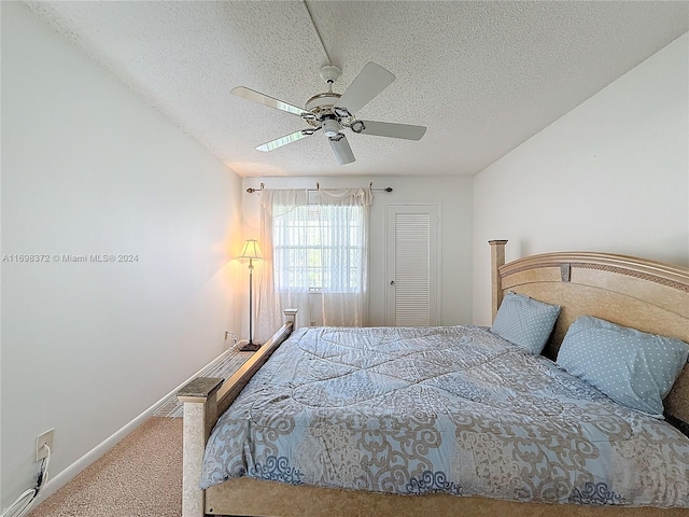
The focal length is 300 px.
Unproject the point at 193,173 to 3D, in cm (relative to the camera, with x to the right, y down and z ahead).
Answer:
(-154, -86, 305)

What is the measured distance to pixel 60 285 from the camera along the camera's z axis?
1.67 m

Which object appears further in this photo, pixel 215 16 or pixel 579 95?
pixel 579 95

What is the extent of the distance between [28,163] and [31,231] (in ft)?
1.10

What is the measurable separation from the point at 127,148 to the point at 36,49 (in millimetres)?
684

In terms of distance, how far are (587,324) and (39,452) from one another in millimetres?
3085

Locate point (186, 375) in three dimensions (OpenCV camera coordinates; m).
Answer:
(-1.55, 1.15, 2.95)

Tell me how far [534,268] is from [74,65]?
3.46 metres

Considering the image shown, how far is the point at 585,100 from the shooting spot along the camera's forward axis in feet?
7.22

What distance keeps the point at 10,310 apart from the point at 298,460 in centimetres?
153

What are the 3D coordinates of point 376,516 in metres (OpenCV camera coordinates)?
(0.13, 1.09, 1.27)

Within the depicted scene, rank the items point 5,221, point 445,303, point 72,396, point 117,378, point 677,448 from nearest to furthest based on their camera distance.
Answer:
point 677,448, point 5,221, point 72,396, point 117,378, point 445,303

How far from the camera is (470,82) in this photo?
6.57 ft

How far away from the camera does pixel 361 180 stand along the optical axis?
14.1 ft

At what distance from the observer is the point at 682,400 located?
1.38 m

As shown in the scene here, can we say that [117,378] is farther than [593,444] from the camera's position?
Yes

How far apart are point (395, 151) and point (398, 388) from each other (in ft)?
8.34

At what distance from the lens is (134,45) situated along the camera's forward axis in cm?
168

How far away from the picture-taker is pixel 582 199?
2238 millimetres

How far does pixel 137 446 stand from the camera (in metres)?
2.02

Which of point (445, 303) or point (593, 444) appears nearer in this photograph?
point (593, 444)

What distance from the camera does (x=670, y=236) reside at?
5.32 feet

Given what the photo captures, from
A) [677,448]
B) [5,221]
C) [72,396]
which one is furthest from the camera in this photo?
[72,396]
